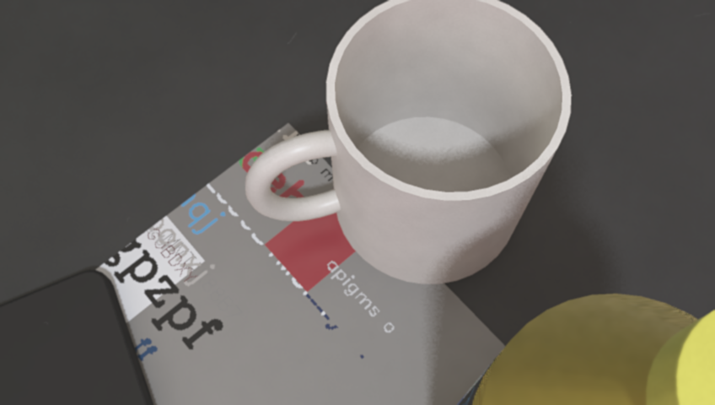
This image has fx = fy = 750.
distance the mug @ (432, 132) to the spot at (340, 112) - 77 millimetres
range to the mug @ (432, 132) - 366 millimetres
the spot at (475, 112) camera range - 352 millimetres
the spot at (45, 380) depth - 316 millimetres
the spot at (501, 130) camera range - 345 millimetres
